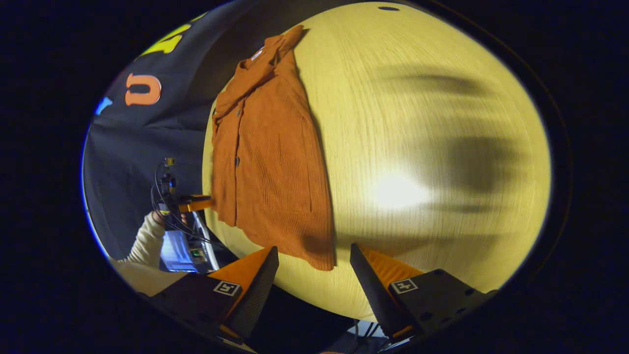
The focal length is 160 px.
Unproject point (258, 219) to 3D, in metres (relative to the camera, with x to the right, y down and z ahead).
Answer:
(-0.092, 0.070, 0.237)

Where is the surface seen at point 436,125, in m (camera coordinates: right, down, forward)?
(0.097, -0.050, 0.090)

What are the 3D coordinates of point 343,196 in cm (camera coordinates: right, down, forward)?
(2.8, 1.8, 15.1)

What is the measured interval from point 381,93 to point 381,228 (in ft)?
0.47

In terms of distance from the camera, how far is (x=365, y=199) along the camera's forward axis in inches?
5.37

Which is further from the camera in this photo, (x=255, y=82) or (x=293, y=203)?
(x=255, y=82)

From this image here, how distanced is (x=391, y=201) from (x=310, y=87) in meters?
0.19

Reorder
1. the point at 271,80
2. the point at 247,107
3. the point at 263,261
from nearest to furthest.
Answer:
1. the point at 263,261
2. the point at 271,80
3. the point at 247,107

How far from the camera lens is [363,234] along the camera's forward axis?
136mm

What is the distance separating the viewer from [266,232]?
0.22 meters

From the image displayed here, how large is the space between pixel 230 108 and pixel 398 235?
46.2cm

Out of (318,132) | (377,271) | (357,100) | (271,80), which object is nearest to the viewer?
(377,271)

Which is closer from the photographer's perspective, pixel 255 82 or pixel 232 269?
pixel 232 269

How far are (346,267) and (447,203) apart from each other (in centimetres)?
12.6

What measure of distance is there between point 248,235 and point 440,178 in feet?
1.02

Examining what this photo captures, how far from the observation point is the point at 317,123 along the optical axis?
0.17 m

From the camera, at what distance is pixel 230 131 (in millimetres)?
336

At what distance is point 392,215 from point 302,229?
0.10 m

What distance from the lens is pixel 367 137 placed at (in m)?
0.13

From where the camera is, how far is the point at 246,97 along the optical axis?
0.972ft

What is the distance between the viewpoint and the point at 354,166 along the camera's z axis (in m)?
0.14

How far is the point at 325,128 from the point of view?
0.540ft

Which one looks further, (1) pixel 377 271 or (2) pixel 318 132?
(2) pixel 318 132
